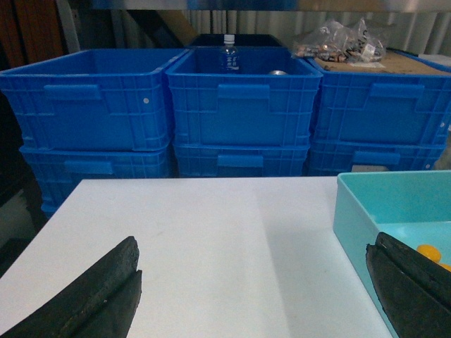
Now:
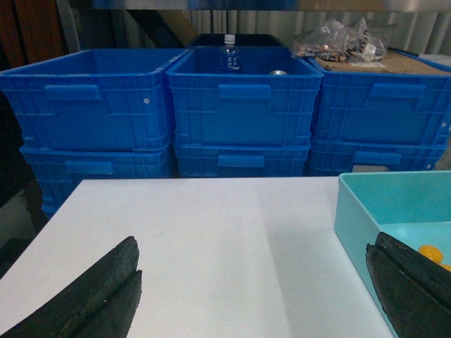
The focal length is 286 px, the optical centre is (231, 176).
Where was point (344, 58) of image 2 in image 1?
[343, 58]
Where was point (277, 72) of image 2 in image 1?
[277, 72]
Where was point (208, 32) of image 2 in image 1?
[208, 32]
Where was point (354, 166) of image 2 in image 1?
[354, 166]
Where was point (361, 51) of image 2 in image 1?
[360, 51]
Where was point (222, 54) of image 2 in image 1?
[221, 54]
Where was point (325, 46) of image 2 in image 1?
[325, 46]
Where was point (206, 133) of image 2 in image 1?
[206, 133]
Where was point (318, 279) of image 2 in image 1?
[317, 279]
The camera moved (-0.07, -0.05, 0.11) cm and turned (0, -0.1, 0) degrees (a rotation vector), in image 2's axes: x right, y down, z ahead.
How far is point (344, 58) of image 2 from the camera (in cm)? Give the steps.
In image 1: (343, 58)
Lens distortion: small
Without the rotation = (343, 58) rotated by (0, 0.1, 0) degrees = (344, 58)
Shift in x = 344 - 344 = 0 px, too small to triangulate
Depth ~ 74.6 cm
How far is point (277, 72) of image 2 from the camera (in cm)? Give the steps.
In image 1: (277, 72)
Lens distortion: small
Without the rotation = (277, 72) rotated by (0, 0.1, 0) degrees = (278, 72)
Shift in x = 278 - 277 = 1 px, too small to triangulate
Depth ~ 73.7 cm
